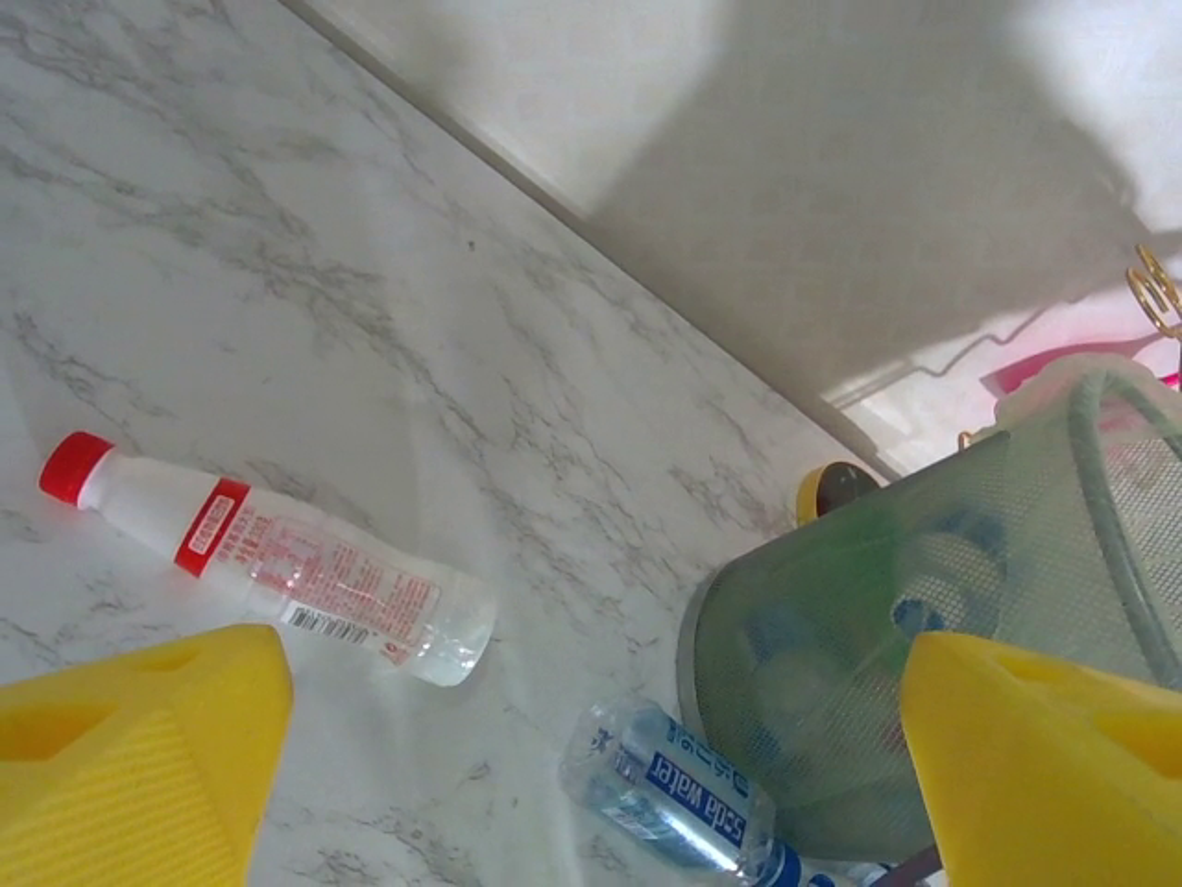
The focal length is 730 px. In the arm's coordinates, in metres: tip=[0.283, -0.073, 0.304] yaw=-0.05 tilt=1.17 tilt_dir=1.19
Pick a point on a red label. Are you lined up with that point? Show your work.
Red label: at (224, 503)
Where the gripper would land, going straight down: (156, 795)
Offset right in the picture ≈ -0.015 m (measured in the arm's xy plane; from this camera angle, the point appears right of the landing spot)
Offset up in the picture ≈ 0.112 m
Picture right, in the arm's axes = (cos(yaw), sin(yaw)) = (cos(-0.05), sin(-0.05)) = (0.999, -0.050)
Picture up, in the arm's axes = (-sin(yaw), cos(yaw)) = (0.050, 0.999)
Move = offset right · picture right + offset up · picture up = -0.015 · (0.999, -0.050) + 0.112 · (0.050, 0.999) = (-0.009, 0.113) m
New position = tip + move = (0.283, -0.073) + (-0.009, 0.113) = (0.274, 0.040) m
Distance to move = √((-0.009)² + 0.113²) = 0.113 m
Lined up (within 0.02 m)? 0.113 ≥ 0.02, so no
